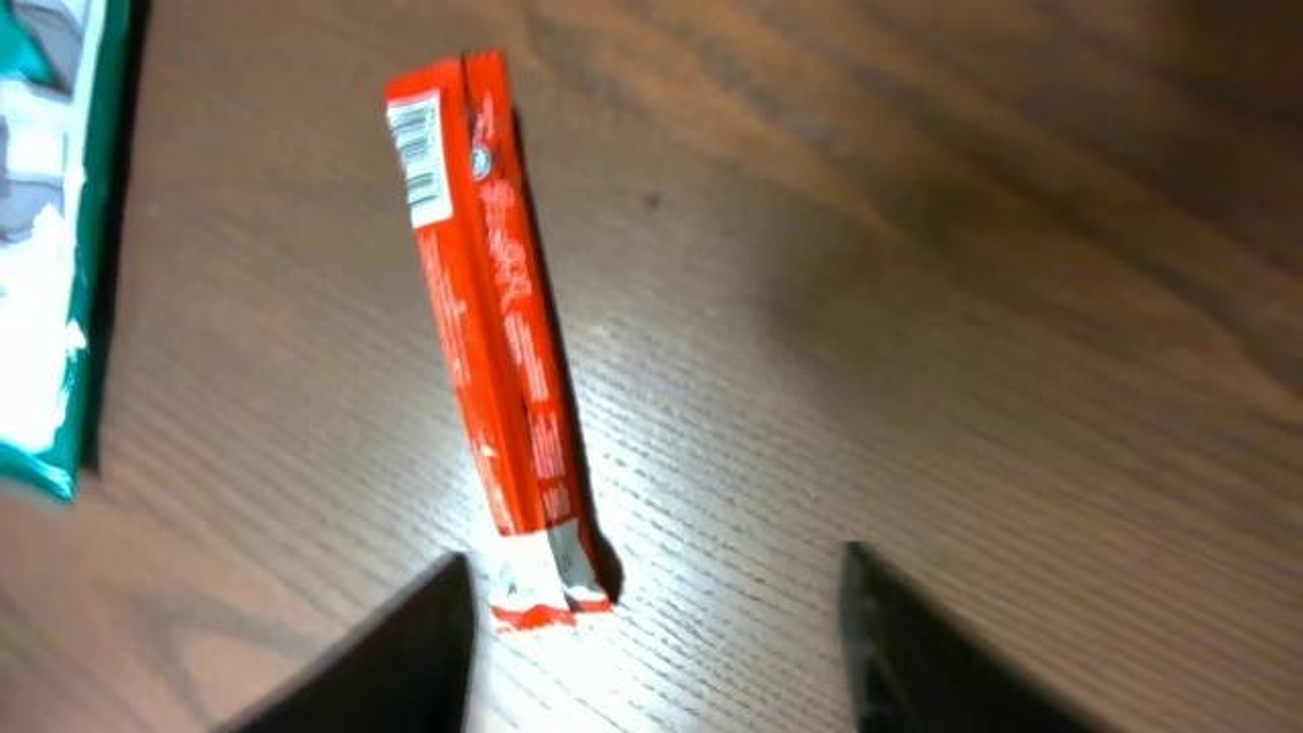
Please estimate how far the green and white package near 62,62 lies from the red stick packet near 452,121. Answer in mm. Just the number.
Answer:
119
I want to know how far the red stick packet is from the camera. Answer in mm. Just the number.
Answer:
168
